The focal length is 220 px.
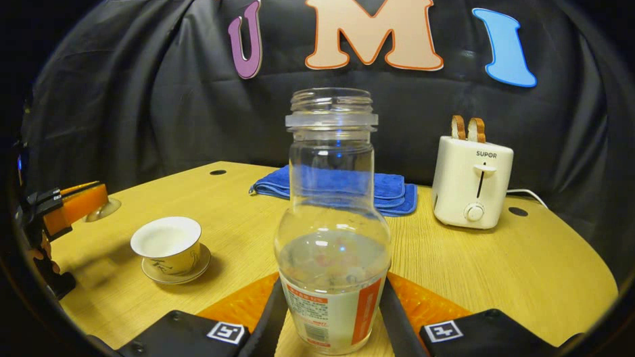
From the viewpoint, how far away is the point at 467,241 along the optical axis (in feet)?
0.798

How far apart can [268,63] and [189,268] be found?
58.9cm

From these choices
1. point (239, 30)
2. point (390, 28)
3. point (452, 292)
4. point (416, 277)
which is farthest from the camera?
point (239, 30)

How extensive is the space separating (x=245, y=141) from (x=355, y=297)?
66.3cm

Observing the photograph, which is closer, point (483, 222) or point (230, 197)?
point (483, 222)

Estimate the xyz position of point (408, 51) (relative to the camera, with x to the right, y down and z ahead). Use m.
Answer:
(0.198, -0.328, 0.378)

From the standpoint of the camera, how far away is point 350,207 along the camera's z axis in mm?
84

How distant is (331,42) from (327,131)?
0.505 m

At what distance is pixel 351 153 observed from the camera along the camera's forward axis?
78mm

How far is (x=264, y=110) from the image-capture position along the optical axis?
0.591 meters

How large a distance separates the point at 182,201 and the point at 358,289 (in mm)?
449

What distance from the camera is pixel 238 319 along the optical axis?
0.254 ft

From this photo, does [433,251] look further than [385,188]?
No

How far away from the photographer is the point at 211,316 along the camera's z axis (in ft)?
0.248

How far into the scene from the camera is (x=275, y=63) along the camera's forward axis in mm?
519

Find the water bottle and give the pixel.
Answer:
(333, 228)

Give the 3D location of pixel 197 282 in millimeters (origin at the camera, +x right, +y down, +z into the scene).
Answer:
(-133, 125, 182)

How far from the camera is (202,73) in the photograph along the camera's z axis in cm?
55.9

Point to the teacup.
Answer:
(167,244)
